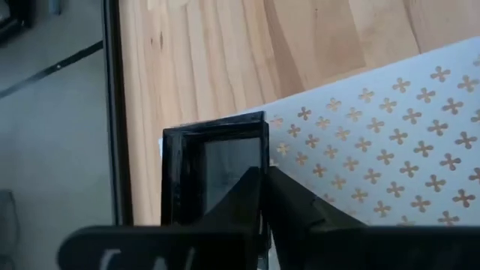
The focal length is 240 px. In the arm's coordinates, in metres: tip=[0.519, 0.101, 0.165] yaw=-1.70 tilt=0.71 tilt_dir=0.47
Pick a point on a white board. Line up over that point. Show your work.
White board: at (390, 119)
Going straight down, the gripper lands at: (320, 186)
Offset right in the image: about 0.055 m
Offset up in the image: about 0.029 m
Image right, in the arm's axes = (cos(yaw), sin(yaw)) = (cos(-1.70), sin(-1.70)) = (-0.129, -0.992)
Image up, in the arm's axes = (-sin(yaw), cos(yaw)) = (0.992, -0.129)
Move = offset right * image right + offset up * image up = 0.055 * (-0.129, -0.992) + 0.029 * (0.992, -0.129) = (0.022, -0.058) m
Goal = tip + move = (0.519, 0.101) + (0.022, -0.058) = (0.541, 0.043) m
Length of the move = sqrt(0.022^2 + (-0.058)^2) = 0.062 m
Lined up already (within 0.02 m)? 0.062 >= 0.02, so no
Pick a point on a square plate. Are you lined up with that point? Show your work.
Square plate: at (217, 169)
Going straight down, the gripper lands at: (320, 186)
Offset right in the image: about -0.029 m
Offset up in the image: about 0.007 m
Image right, in the arm's axes = (cos(yaw), sin(yaw)) = (cos(-1.70), sin(-1.70)) = (-0.129, -0.992)
Image up, in the arm's axes = (-sin(yaw), cos(yaw)) = (0.992, -0.129)
Move = offset right * image right + offset up * image up = -0.029 * (-0.129, -0.992) + 0.007 * (0.992, -0.129) = (0.011, 0.028) m
Goal = tip + move = (0.519, 0.101) + (0.011, 0.028) = (0.530, 0.129) m
Length of the move = sqrt(0.011^2 + 0.028^2) = 0.030 m
Lined up (within 0.02 m)? 0.030 >= 0.02, so no
